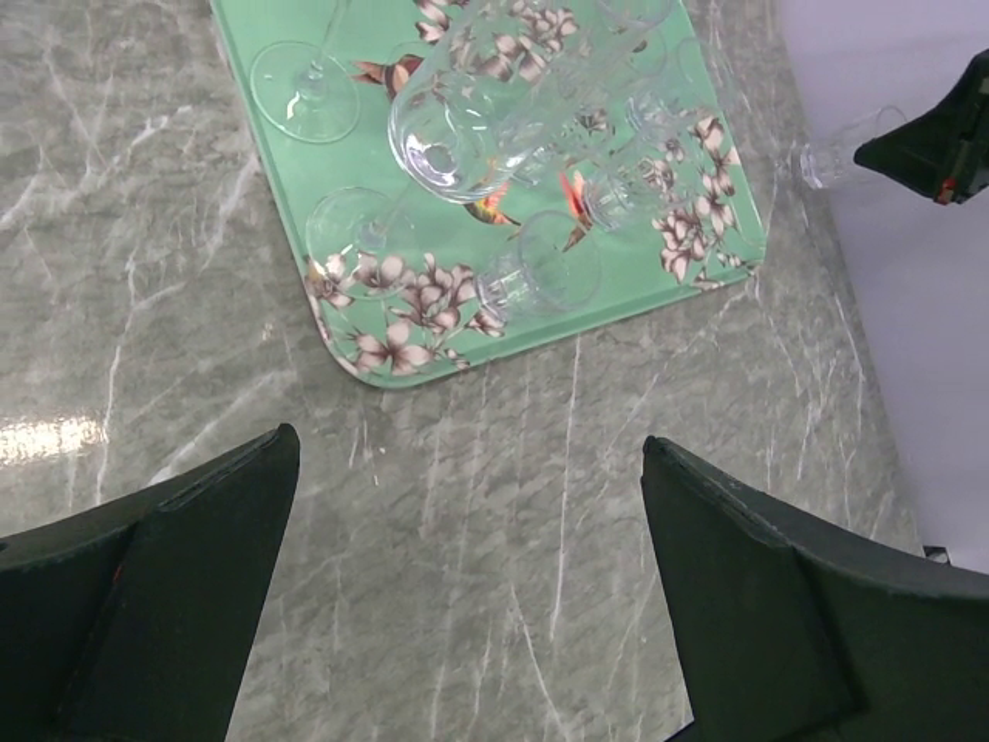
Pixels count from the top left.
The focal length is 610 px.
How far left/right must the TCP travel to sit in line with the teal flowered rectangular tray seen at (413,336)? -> Best guess: 0.048 meters to the left.
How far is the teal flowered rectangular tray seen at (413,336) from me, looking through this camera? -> Roughly 0.392 meters.
